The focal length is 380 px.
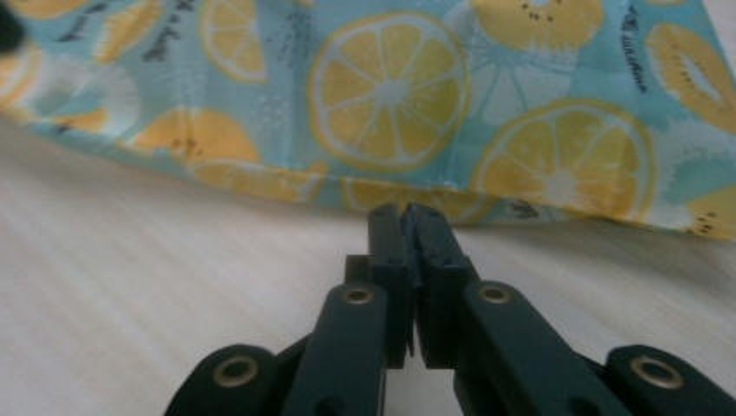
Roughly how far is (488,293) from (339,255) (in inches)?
2.83

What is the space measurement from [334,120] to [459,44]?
0.058m

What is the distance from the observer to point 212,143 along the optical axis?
0.144 metres

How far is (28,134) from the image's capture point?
0.163 meters

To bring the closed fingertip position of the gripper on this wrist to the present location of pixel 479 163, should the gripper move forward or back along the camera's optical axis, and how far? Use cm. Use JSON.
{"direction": "forward", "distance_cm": 3.7}

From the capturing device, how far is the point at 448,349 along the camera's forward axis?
0.076m

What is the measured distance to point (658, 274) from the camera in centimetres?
14.3

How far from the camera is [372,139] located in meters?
0.152

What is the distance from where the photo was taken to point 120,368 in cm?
12.1

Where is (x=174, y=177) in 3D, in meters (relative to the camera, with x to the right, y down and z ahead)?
(-0.078, -0.012, 0.152)

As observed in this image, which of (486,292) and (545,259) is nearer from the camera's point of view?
(486,292)

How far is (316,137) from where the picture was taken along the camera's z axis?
0.504 feet

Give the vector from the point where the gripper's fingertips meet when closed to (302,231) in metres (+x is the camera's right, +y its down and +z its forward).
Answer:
(-0.033, 0.002, 0.027)

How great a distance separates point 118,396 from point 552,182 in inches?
6.71

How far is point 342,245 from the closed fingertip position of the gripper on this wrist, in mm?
30

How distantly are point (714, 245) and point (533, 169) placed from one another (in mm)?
77

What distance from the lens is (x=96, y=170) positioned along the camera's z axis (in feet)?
0.506

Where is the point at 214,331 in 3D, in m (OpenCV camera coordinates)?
(-0.052, 0.042, 0.128)

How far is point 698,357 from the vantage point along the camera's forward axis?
129 millimetres

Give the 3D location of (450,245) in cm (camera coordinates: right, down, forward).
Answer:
(1.8, 0.8, 8.3)

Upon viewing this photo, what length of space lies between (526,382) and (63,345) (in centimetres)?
14.5

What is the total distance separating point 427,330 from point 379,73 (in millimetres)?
111

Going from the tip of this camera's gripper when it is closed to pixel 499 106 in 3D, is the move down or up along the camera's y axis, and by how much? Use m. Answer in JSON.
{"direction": "up", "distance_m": 0.047}

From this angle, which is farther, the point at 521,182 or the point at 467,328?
the point at 521,182
